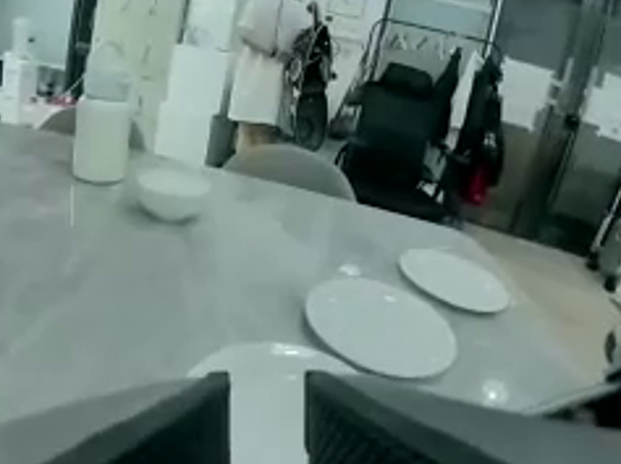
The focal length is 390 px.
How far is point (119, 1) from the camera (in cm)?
307.7
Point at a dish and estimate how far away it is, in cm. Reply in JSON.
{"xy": [268, 373], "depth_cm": 27.4}
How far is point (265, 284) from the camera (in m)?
0.408
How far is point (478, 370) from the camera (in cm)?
32.0
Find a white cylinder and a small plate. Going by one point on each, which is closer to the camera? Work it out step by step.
White cylinder: pixel (106, 121), depth ≈ 54.8 cm
Small plate: pixel (378, 326), depth ≈ 36.3 cm
Comparison: 36.3 < 54.8
Answer: small plate
